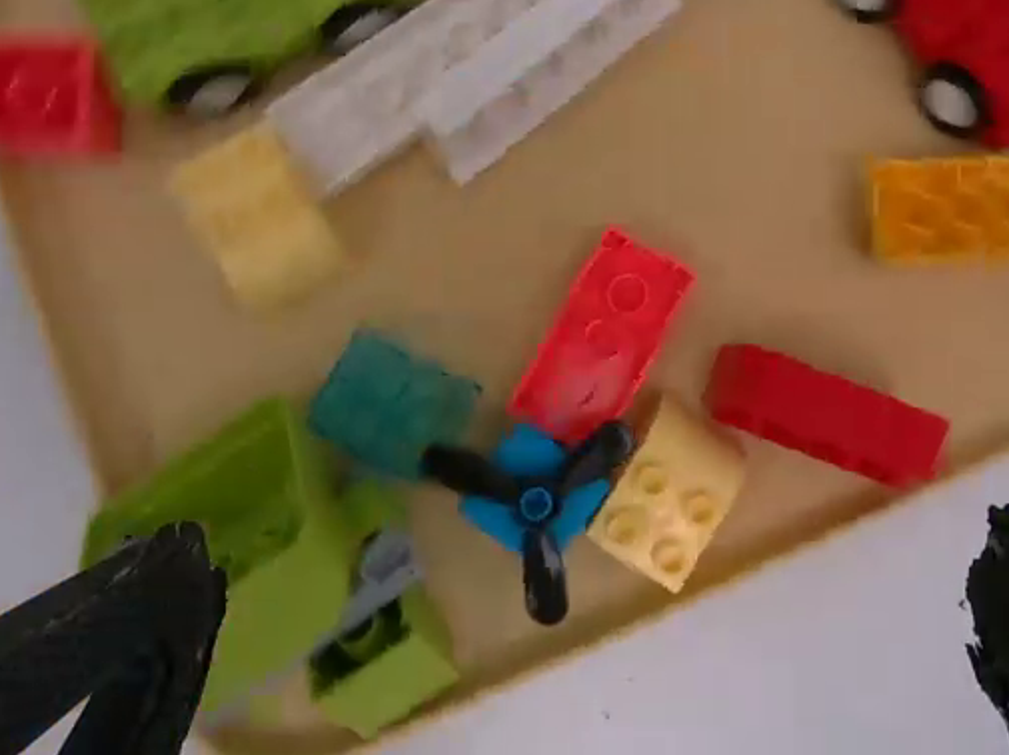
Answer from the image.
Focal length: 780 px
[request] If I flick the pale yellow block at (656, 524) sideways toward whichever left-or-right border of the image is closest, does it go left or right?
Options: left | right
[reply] right
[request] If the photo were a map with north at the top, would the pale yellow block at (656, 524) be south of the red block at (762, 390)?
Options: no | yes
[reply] yes
